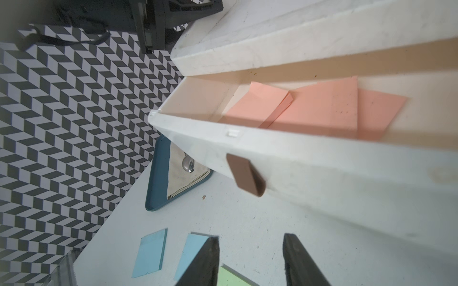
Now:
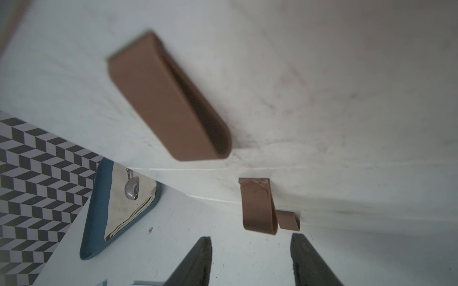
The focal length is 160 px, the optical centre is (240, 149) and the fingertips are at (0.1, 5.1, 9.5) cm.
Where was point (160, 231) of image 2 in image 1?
[212, 198]
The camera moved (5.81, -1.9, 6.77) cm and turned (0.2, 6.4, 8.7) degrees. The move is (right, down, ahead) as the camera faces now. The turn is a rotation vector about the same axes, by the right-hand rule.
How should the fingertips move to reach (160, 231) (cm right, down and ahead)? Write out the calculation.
Match in image 1: (212, 198)
Lens distortion: small
Without the rotation = (212, 198) rotated by (-0.2, -6.4, -8.7) degrees = (201, 205)
Shift in x = 201 - 160 = 41 px
Pixels from centre = 201 - 240 = -39 px
Depth = (focal length * move right - pixels from centre * move ahead) / shift = (160 * 5.81 - (-39) * 6.77) / 41 = (929.6 - (-264.03)) / 41 = 1193.63 / 41 = 29.1 cm
Right of the camera: about -14.9 cm
Down from the camera: about 13.9 cm
From the fingertips = (right, down, depth) - fingertips = (-14.9, 13.9, 29.1) - (0.1, 5.1, 9.5) = (-15.0, 8.8, 19.6) cm
Between the fingers? no
